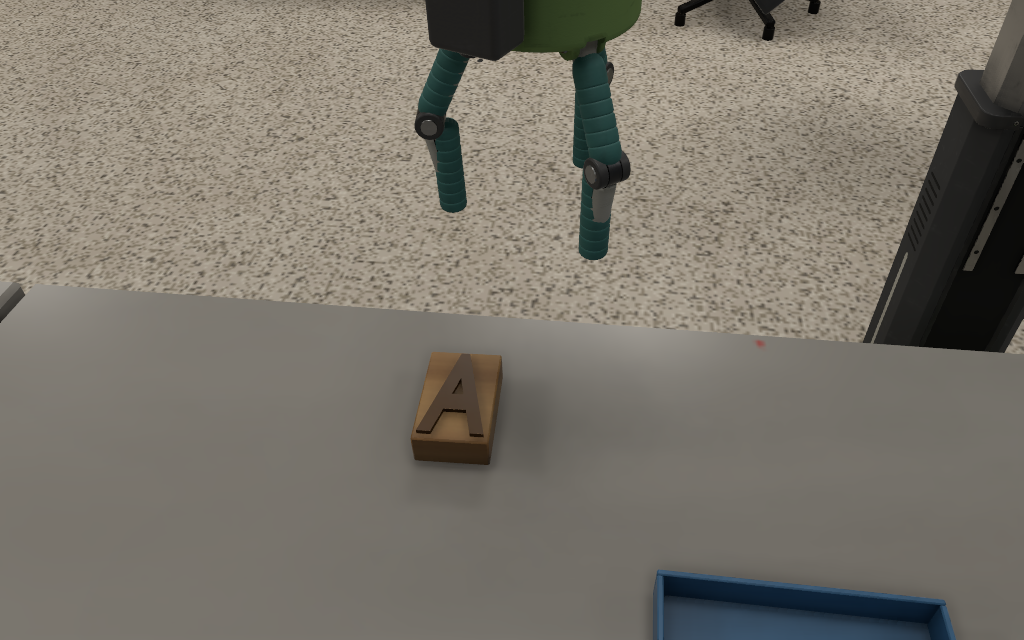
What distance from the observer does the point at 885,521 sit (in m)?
0.416

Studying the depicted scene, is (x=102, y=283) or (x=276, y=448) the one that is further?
(x=102, y=283)

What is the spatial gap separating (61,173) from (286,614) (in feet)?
8.203

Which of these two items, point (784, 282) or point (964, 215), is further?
point (784, 282)

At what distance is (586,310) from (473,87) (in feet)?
4.098

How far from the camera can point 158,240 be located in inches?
85.41

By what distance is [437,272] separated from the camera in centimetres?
203.5

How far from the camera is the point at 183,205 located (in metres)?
2.295

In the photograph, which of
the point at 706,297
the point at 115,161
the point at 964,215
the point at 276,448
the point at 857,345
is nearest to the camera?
the point at 276,448

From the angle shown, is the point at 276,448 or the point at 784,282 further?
the point at 784,282

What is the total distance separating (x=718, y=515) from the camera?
0.421 metres

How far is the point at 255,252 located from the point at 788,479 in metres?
1.900

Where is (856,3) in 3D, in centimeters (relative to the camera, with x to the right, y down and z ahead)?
(144.4, -132.6, 330.1)

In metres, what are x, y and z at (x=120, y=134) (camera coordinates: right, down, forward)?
(-1.301, -0.617, 2.619)

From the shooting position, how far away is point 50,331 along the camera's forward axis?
21.36 inches

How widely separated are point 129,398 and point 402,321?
17.8 centimetres

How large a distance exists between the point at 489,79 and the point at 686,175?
90.2cm

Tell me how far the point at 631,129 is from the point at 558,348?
85.43 inches

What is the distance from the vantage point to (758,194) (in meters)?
2.265

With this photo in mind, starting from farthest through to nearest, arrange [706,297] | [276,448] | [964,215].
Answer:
1. [706,297]
2. [964,215]
3. [276,448]

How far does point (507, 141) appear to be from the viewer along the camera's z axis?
99.33 inches

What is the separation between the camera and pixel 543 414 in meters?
0.476

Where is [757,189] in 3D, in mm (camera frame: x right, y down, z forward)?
(712, -378, 2284)
